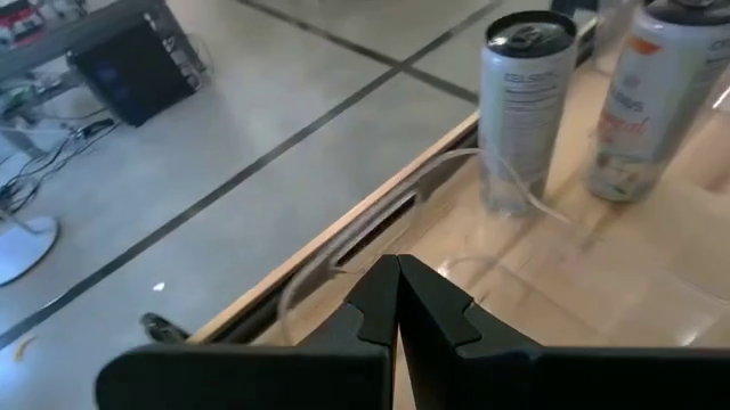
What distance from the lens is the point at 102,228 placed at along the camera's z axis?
182.4 cm

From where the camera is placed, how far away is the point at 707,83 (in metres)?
0.221

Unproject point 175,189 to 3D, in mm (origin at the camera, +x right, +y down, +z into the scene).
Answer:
(-990, -95, 1892)

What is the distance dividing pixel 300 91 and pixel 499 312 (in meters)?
2.166

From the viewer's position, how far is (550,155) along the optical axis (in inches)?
10.98

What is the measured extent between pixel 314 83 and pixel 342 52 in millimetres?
340

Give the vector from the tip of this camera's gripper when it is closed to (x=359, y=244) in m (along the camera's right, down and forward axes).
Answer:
(-0.017, 0.014, 0.228)

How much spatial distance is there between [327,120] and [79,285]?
1389 millimetres

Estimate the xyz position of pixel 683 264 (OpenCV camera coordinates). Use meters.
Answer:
(0.233, 0.042, 0.268)

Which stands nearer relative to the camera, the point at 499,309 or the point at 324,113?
the point at 499,309

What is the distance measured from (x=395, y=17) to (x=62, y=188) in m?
2.348

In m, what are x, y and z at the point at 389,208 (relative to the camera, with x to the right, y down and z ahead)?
(0.021, 0.001, 0.349)

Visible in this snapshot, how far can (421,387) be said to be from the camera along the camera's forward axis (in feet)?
0.256

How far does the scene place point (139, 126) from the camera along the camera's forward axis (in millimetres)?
2379

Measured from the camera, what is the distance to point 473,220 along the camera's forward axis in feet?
1.088

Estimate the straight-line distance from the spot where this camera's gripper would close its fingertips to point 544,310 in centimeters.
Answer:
20.9

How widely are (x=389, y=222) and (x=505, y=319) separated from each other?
0.430ft

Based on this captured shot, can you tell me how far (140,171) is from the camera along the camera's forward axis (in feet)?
6.765

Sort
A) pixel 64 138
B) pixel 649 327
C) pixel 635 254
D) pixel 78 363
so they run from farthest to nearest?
pixel 64 138 → pixel 78 363 → pixel 635 254 → pixel 649 327

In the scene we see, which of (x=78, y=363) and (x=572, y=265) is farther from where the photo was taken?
(x=78, y=363)

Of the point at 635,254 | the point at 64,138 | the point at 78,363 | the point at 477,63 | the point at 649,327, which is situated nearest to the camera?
the point at 649,327

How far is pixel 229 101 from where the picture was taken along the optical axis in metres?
2.344

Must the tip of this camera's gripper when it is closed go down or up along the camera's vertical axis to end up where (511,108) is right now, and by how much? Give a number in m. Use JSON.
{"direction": "up", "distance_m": 0.083}

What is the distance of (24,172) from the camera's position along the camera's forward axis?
2.320 meters

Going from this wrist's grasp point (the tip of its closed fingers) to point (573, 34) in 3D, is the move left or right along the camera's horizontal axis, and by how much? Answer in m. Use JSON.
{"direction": "right", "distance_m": 0.111}

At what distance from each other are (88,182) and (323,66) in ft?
5.086

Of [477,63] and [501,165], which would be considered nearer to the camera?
[501,165]
